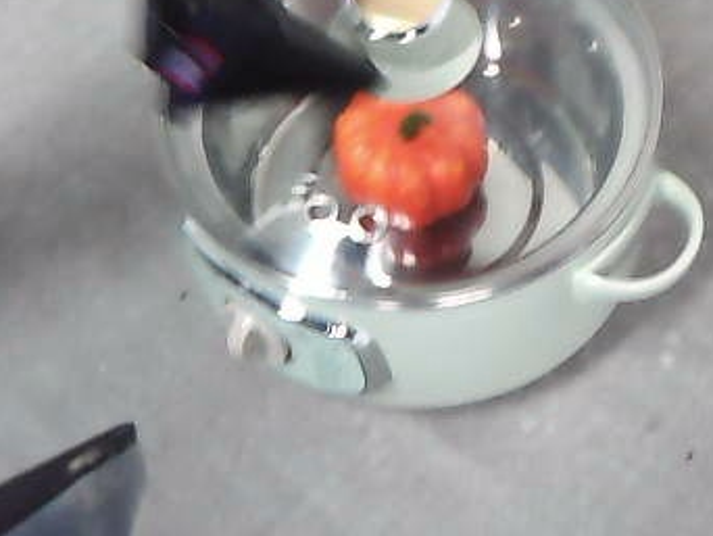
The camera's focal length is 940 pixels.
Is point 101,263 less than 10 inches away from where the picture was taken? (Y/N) N
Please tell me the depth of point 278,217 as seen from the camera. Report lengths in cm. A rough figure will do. 54 centimetres
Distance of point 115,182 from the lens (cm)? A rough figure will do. 60 centimetres
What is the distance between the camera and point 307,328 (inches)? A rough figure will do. 16 inches
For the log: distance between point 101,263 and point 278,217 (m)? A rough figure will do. 0.12 metres
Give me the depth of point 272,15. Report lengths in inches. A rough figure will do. 16 inches
